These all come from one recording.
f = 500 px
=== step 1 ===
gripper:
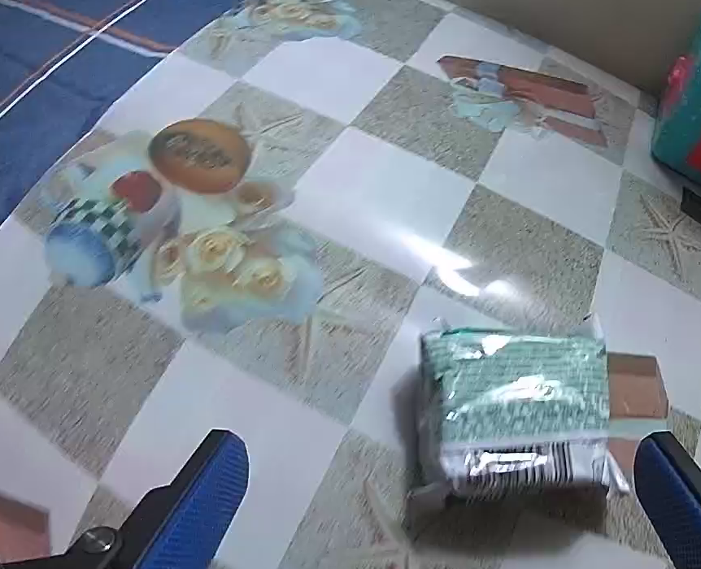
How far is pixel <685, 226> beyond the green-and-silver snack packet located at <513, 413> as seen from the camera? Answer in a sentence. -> Taking the green-and-silver snack packet located at <513, 413> as the reference, pixel <685, 226> is farther away by 0.076 metres.
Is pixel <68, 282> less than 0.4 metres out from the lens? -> yep
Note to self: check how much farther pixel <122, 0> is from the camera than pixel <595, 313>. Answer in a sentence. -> Subtracting the depth of pixel <595, 313> from that of pixel <122, 0> gives 0.094 metres.
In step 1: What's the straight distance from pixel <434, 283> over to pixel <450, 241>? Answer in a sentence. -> Measured in 3D, the distance from pixel <434, 283> to pixel <450, 241> is 0.022 metres.
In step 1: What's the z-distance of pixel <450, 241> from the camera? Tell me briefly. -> The depth at pixel <450, 241> is 0.200 metres.
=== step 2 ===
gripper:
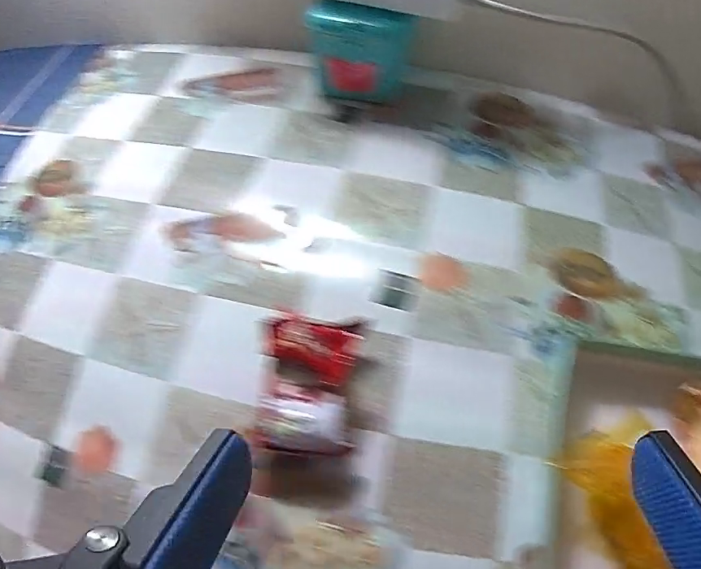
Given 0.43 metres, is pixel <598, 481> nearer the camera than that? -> yep
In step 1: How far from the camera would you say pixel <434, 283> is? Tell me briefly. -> The photo places pixel <434, 283> at a depth of 0.189 metres.
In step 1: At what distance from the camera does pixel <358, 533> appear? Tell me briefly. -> From the lens, pixel <358, 533> is about 0.145 metres away.
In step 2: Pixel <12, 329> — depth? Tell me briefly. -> The camera sees pixel <12, 329> at a depth of 0.295 metres.
